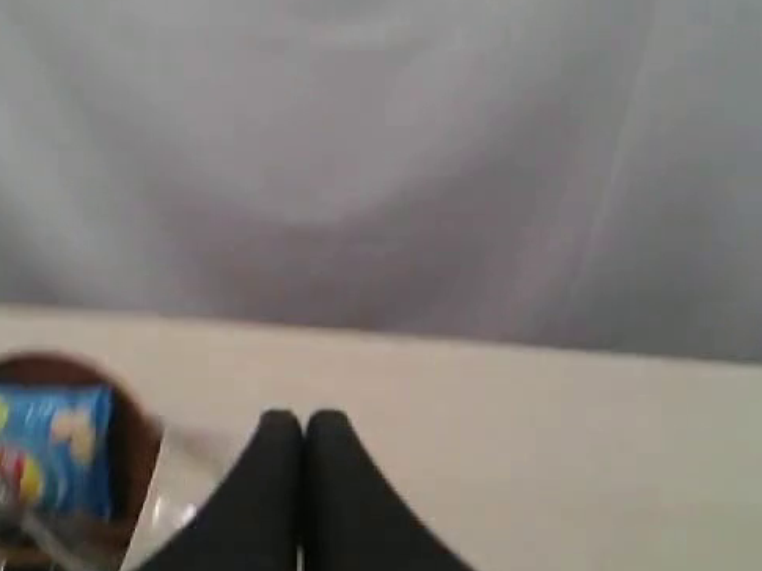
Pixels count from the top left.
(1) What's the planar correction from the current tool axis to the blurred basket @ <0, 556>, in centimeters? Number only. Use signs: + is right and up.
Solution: (-16.7, -24.9)
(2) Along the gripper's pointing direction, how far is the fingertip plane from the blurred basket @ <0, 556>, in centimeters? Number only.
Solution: 27.8
